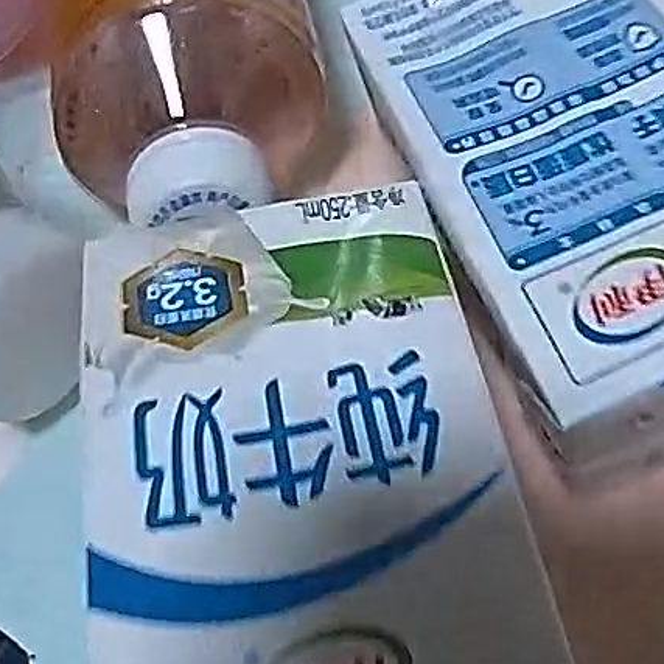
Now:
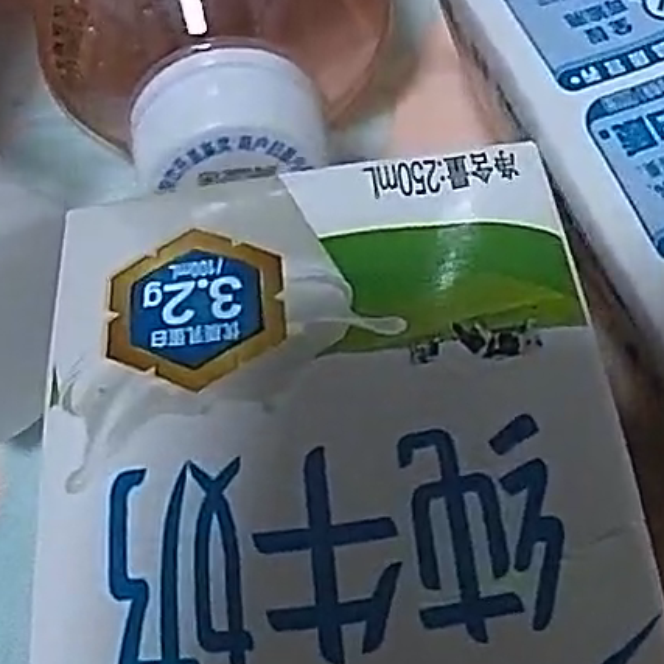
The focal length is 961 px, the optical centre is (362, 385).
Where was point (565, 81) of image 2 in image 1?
[449, 147]
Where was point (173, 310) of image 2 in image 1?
[169, 300]
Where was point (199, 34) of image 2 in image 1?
[178, 117]
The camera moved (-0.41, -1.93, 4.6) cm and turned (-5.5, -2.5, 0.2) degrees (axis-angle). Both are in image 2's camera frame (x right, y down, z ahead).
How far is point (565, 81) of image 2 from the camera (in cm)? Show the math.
Same point in image 1: (449, 147)
Lens distortion: too large to triangulate
Depth ≈ 12.1 cm
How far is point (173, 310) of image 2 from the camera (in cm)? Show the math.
Same point in image 1: (169, 300)
Lens distortion: small
Corrected for the turn = (169, 300) rotated by (5.5, 2.5, -0.2) degrees = (210, 208)
Shift in y = 208 - 310 = -102 px
Pixels from centre = 208 - 385 = -177 px
Depth = (focal length * move down - pixels from centre * move ahead) / shift = (961 * (-1.93) - (-177) * 4.6) / (-102) = (-1854.73 - (-814.2)) / (-102) = -1040.53 / (-102) = 10.2 cm
